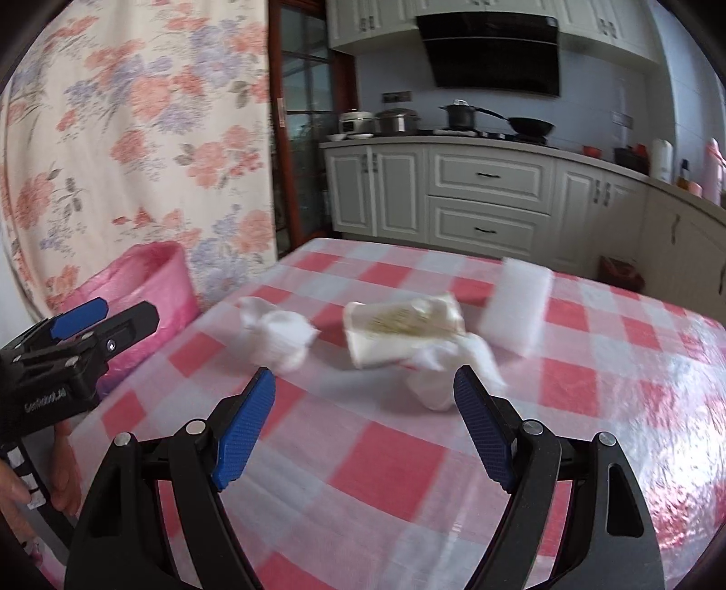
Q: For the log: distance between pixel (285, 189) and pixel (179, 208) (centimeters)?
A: 145.1 cm.
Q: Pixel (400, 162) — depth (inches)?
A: 61.8 in.
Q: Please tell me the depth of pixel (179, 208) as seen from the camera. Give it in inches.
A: 19.0 in.
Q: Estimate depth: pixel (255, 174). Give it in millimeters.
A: 627 mm.
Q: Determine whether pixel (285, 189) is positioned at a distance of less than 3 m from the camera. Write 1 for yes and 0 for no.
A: 1
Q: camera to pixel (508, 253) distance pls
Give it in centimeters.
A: 147.4 cm.
